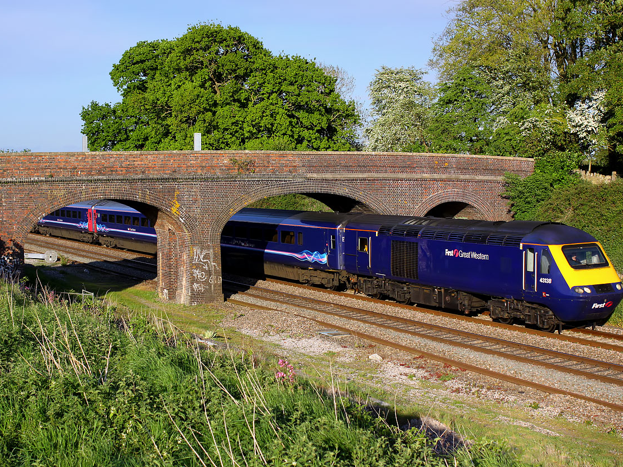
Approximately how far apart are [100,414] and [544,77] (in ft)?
114

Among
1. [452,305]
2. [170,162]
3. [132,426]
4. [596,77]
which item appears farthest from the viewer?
[596,77]

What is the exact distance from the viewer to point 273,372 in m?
10.7

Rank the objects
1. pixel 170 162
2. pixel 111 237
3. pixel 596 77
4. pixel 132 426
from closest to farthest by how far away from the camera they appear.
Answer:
pixel 132 426 < pixel 170 162 < pixel 596 77 < pixel 111 237

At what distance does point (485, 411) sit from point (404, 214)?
52.8ft

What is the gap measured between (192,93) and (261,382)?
105 ft

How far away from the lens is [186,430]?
8.01 meters

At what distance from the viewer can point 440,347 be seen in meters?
15.4

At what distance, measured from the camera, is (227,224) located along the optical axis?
98.5 feet

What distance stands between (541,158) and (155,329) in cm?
2172

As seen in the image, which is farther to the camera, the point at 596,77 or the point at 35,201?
the point at 596,77

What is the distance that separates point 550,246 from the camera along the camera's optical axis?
1546 centimetres

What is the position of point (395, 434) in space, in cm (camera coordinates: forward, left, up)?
(762, -104, -250)

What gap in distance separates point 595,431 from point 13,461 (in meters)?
8.74

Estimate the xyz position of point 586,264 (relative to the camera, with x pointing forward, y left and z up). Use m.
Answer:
(15.64, -7.07, -0.80)

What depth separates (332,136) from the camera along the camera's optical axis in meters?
41.9

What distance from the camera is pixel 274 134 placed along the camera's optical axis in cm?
3928

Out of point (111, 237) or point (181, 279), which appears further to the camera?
point (111, 237)

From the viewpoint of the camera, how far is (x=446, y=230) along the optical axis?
18.5 metres

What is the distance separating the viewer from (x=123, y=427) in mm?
8277

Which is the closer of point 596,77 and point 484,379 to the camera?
point 484,379

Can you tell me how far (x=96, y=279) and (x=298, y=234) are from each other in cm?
1022

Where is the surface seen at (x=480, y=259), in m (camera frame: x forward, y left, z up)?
(17.05, -4.73, -0.72)
